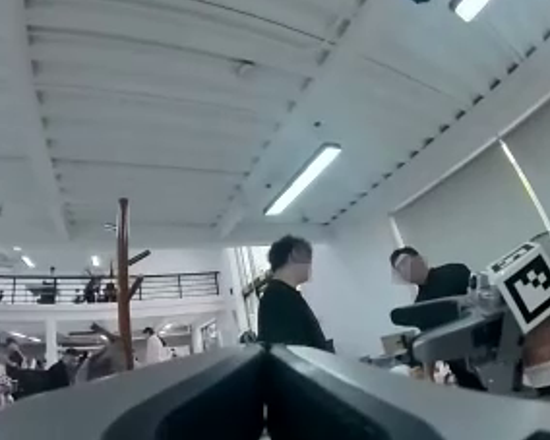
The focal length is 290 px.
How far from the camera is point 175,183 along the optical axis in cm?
282.2

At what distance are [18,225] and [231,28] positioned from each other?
329.0 cm

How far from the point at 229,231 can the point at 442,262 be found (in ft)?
8.862

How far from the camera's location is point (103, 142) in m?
2.072

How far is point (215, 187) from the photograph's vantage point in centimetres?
307.5

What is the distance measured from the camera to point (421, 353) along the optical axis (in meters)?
0.282

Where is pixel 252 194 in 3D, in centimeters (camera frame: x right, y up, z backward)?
(-25.0, 28.4, -327.0)

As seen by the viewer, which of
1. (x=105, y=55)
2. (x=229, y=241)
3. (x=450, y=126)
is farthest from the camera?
(x=229, y=241)

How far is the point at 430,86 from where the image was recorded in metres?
2.294

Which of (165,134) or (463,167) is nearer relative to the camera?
(165,134)

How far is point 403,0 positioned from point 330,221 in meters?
3.523

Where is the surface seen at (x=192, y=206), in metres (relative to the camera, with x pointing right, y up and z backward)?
(-0.961, 0.155, -3.324)

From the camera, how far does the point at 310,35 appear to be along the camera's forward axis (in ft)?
5.456

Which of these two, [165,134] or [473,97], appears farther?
[473,97]

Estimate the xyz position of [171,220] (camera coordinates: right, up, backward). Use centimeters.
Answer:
(-129.9, -0.6, -353.1)

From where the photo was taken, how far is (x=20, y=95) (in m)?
1.389

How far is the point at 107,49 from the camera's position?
139.5 centimetres

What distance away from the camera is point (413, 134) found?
2.964 meters

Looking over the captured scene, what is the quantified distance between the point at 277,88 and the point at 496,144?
2469 millimetres

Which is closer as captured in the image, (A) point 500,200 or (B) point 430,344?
(B) point 430,344

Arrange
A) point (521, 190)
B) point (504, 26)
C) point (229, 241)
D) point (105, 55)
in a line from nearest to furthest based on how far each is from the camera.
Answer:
point (105, 55), point (504, 26), point (521, 190), point (229, 241)

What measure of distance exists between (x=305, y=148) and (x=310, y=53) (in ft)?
3.491

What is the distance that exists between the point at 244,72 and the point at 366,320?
382.7cm
